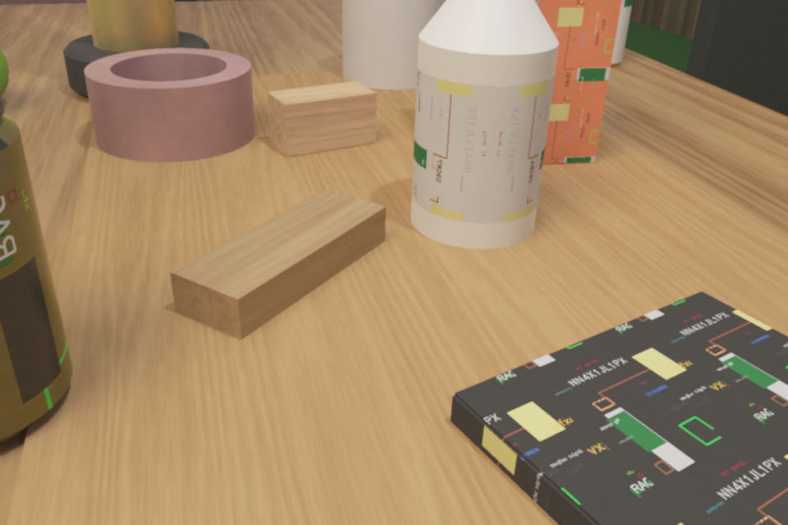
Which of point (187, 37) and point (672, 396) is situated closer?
point (672, 396)

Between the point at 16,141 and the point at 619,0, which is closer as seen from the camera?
the point at 16,141

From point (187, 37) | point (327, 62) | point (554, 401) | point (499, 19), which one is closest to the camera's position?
point (554, 401)

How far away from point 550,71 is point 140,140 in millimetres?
262

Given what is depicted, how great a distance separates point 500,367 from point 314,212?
12.9 centimetres

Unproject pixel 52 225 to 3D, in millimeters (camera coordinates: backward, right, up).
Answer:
(-395, -183, 20)

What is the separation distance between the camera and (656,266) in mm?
370

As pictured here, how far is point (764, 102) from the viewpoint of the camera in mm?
2063

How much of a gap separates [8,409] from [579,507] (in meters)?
0.182

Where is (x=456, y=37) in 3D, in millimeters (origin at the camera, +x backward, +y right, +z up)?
(-339, 29, 104)

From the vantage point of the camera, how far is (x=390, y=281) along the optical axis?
349mm

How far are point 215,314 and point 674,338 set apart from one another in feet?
0.610

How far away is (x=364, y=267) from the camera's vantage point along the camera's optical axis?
1.181 feet

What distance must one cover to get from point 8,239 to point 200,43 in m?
0.432

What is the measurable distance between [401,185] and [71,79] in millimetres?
312

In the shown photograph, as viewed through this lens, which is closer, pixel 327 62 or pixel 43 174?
pixel 43 174

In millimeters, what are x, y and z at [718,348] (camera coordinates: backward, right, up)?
(-287, 126, -33)

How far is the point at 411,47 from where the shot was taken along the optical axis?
24.53 inches

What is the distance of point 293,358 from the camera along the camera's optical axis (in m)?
0.293

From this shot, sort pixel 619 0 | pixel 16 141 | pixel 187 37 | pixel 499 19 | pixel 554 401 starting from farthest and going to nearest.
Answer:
pixel 187 37
pixel 619 0
pixel 499 19
pixel 554 401
pixel 16 141

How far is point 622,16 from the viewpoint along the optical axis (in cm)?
71.3

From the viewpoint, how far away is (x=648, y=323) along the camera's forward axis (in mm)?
301

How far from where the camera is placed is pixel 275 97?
1.582ft
